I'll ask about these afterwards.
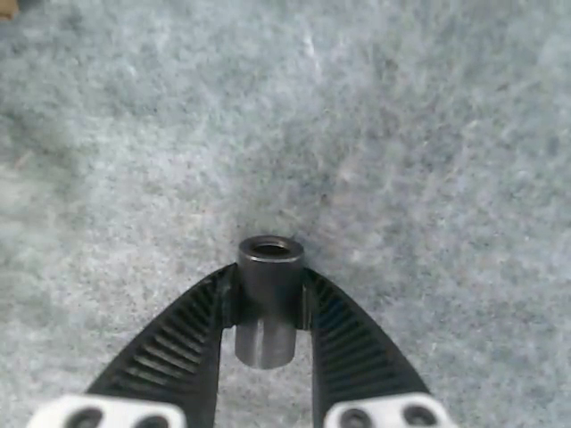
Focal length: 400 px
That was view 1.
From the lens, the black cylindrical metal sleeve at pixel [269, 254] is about 0.111 m away.
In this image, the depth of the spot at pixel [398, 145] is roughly 0.115 m.
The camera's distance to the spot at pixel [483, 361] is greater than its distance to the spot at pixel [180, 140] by 0.021 m.
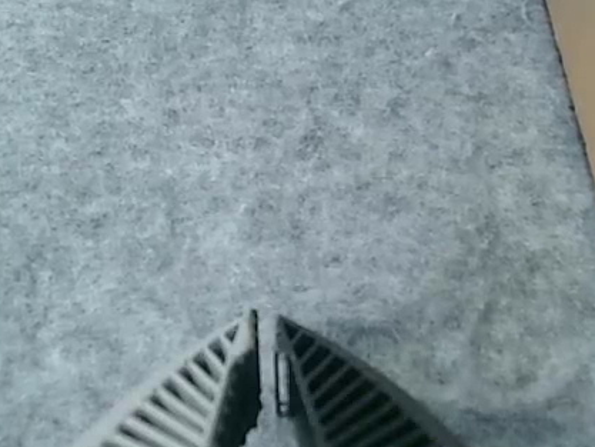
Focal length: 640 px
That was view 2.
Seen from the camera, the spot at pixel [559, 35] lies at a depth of 0.231 m.
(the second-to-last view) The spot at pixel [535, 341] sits 0.134 m from the camera.
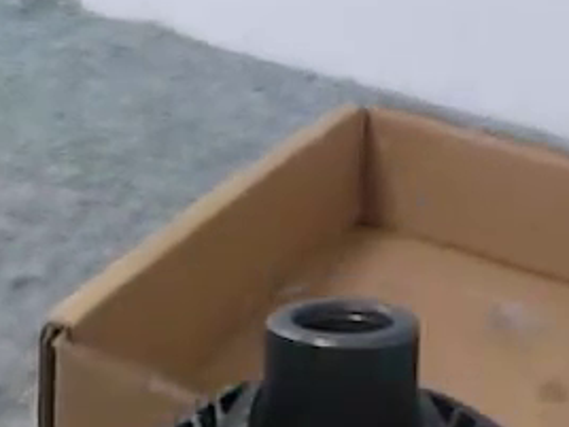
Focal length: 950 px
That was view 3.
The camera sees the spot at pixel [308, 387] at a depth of 0.110 m.
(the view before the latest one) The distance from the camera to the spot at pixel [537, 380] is 0.166 m.
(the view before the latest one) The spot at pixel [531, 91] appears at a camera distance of 0.226 m.
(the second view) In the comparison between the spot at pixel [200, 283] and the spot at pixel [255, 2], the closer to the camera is the spot at pixel [200, 283].
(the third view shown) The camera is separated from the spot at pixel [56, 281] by 0.279 m.
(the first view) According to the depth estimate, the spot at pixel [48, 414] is 0.069 m from the camera.
